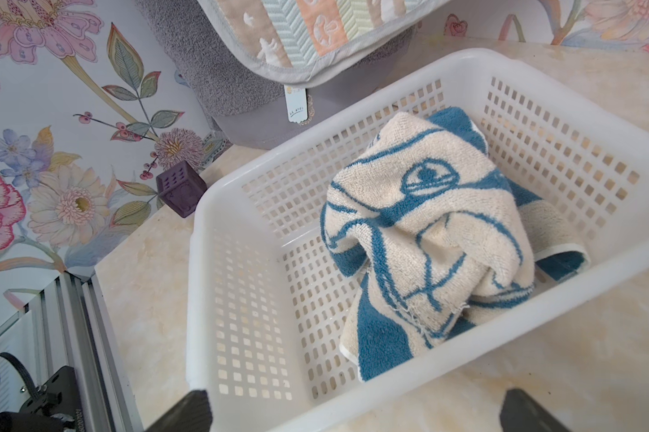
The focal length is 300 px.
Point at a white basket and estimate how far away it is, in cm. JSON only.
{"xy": [270, 293], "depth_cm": 33.3}
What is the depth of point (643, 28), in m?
0.359
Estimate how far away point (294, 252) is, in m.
0.384
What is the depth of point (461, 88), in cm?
32.6
